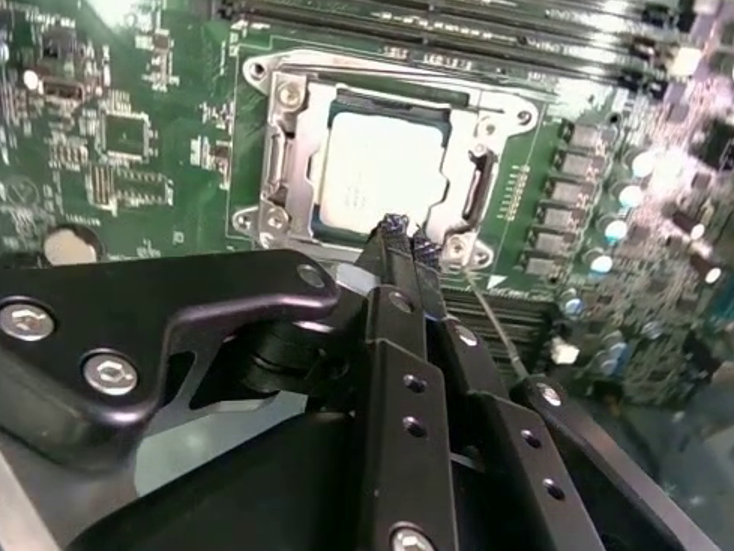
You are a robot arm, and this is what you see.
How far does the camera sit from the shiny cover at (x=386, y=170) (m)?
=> 0.212 metres
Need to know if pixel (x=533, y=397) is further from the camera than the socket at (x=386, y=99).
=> no
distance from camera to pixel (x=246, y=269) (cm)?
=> 10.3 centimetres
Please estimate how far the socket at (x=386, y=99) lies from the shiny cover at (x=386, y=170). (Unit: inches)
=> 0.9 inches
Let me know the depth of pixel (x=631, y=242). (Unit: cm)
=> 23.7 centimetres
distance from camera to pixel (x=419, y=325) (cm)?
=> 11.6 centimetres
